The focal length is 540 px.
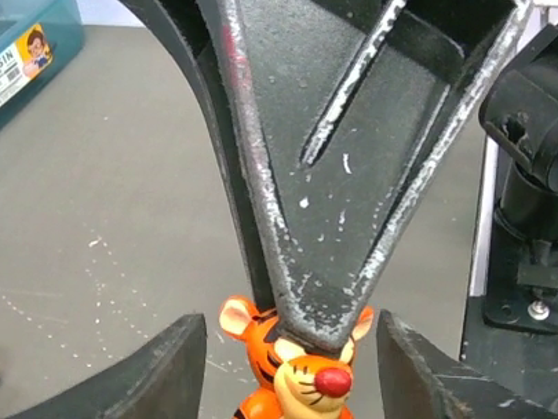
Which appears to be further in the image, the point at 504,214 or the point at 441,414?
the point at 504,214

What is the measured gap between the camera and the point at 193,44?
13.4cm

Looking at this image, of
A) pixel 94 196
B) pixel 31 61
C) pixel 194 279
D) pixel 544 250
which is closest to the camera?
pixel 544 250

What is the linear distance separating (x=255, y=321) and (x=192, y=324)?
2.9 cm

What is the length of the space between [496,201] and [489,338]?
0.116 m

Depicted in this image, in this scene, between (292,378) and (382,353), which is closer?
(292,378)

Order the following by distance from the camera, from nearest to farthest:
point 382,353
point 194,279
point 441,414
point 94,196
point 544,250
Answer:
point 441,414
point 382,353
point 544,250
point 194,279
point 94,196

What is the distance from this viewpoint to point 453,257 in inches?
16.17

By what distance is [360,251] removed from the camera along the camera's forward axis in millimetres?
105

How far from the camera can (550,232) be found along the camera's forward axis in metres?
0.378

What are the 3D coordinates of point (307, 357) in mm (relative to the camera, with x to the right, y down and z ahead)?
(5, 28, 100)

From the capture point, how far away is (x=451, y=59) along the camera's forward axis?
0.120 m

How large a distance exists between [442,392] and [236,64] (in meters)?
0.070

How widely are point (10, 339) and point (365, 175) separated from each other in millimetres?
395

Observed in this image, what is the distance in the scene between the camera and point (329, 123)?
109 mm

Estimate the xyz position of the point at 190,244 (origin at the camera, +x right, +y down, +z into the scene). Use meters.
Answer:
(-0.074, 0.030, 0.453)

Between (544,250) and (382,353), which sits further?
(544,250)

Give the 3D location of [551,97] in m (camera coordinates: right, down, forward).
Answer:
(0.153, -0.063, 0.304)

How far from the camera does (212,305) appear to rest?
1.347 ft

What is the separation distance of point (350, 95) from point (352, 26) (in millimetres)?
18

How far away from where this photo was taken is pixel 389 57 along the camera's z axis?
0.385 ft

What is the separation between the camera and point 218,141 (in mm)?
131
